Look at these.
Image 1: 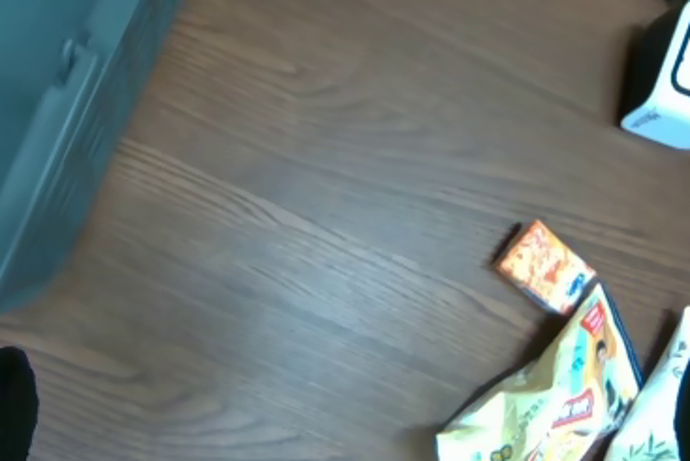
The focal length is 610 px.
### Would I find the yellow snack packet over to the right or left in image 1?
Right.

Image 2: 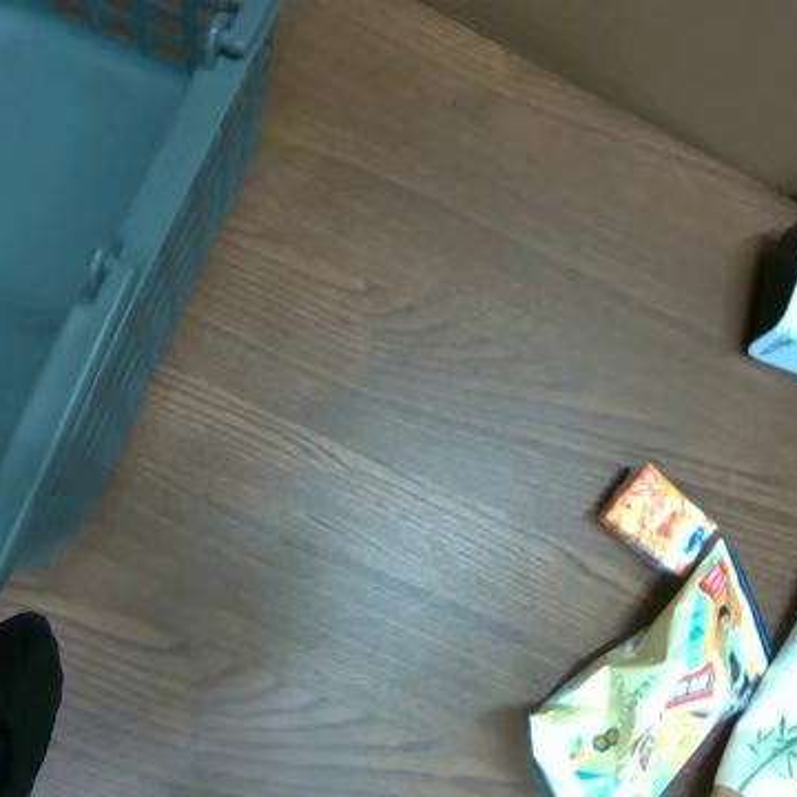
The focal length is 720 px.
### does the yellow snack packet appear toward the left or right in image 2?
Right.

